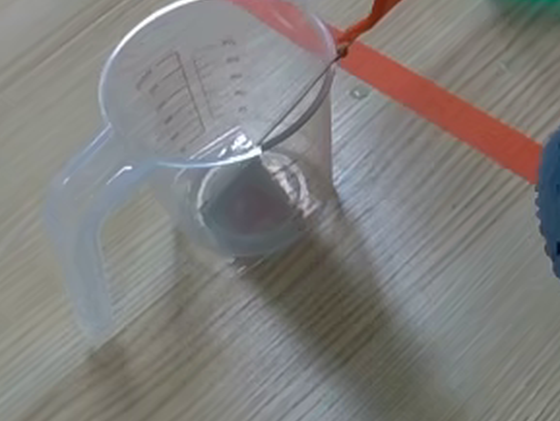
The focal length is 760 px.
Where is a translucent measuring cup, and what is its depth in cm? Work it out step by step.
Position in the image: (200, 86)
Endpoints: (130, 32), (244, 255)
Span in pixels = sqrt((244 - 130)^2 + (255 - 32)^2) = 250 px
Physical span: about 10.4 cm
Depth = focal length * physical span / span in pixels = 760 * 10.4 / 250 = 31.6 cm
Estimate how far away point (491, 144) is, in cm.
33.7
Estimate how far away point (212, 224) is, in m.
0.30
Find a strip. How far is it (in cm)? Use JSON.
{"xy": [415, 92], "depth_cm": 36.7}
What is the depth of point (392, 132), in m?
0.36
